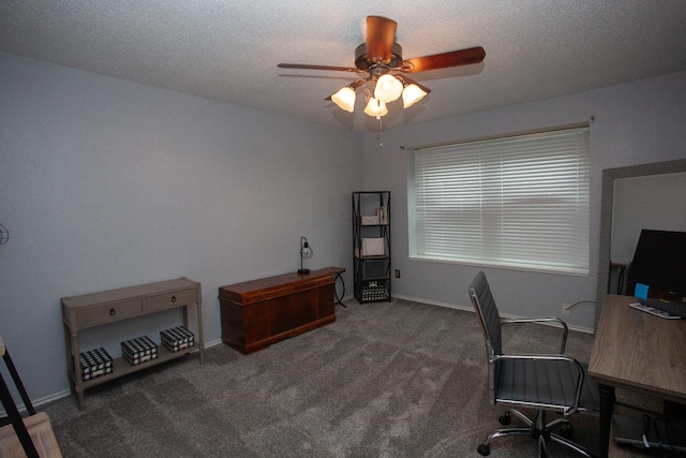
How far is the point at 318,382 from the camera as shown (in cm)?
260

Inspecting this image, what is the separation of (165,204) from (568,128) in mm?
4007

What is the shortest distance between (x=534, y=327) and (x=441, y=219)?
167 centimetres

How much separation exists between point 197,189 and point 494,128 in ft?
10.6

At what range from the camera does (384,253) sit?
4668 mm

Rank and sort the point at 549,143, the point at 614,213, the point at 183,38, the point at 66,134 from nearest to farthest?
the point at 183,38 < the point at 66,134 < the point at 614,213 < the point at 549,143

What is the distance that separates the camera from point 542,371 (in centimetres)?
183

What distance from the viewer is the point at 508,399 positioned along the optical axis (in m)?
1.63

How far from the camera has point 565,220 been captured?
360cm

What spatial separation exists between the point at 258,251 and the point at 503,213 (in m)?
2.87

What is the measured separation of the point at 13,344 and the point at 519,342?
3.99 meters

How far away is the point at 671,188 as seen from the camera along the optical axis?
2.73 meters

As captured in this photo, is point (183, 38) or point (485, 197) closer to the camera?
point (183, 38)

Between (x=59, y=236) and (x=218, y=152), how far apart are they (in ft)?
4.75

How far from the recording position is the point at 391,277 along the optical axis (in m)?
4.87

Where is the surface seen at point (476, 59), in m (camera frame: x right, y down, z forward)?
(0.69, -0.88, 1.76)

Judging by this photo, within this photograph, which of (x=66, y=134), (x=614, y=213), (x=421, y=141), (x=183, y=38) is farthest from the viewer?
(x=421, y=141)

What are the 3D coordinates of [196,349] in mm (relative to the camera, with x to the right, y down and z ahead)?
(-1295, 1062, 2994)

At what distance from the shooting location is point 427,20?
6.19 ft

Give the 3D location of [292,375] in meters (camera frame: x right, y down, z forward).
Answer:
(-0.41, 1.17, 2.71)

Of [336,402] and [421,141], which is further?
[421,141]

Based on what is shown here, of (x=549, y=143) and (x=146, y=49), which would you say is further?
(x=549, y=143)

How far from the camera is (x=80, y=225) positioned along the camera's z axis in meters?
2.54
